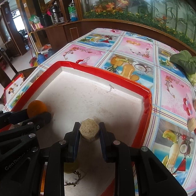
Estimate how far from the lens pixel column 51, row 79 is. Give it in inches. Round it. 7 in.
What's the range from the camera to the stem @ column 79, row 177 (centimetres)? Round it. 9 cm.
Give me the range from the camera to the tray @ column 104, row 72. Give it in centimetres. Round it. 15 cm.
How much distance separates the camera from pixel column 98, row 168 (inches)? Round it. 4 in.
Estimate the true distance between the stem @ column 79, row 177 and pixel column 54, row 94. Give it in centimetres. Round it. 15 cm.
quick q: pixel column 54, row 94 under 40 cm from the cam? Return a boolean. True
